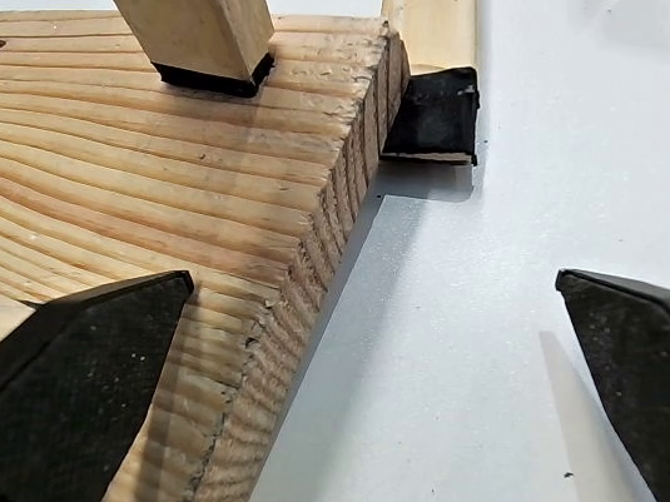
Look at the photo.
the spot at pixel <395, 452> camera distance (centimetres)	10.2
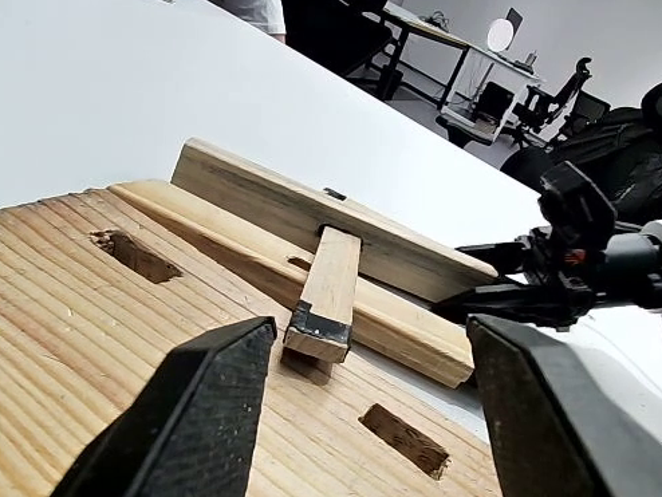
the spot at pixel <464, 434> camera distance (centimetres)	16.3
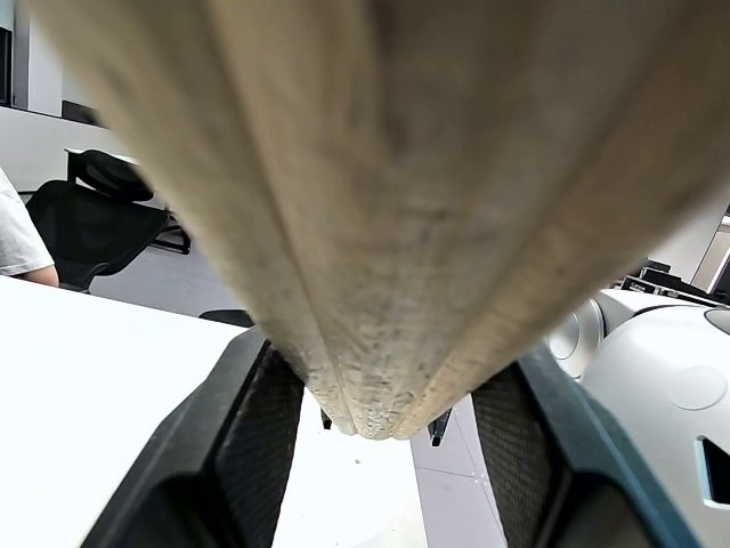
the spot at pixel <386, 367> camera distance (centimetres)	6.3
